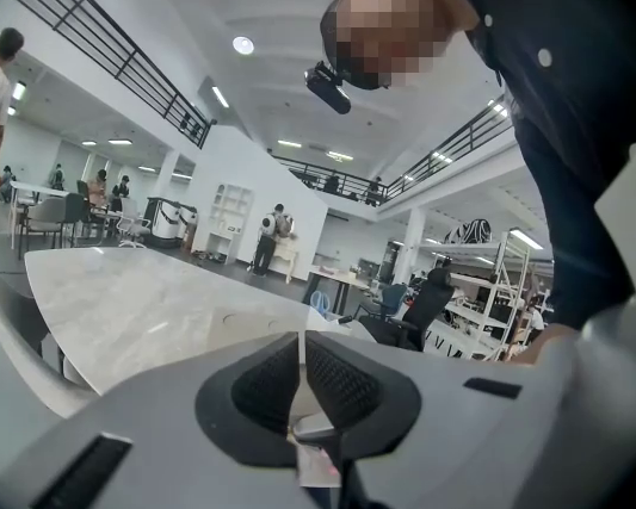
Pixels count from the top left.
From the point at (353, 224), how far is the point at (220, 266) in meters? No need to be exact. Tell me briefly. Just about 4.4 metres.
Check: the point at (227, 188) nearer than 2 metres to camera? No
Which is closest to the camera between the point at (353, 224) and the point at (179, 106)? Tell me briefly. Pretty sure it's the point at (179, 106).
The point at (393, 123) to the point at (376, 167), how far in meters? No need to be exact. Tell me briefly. About 2.6 metres.
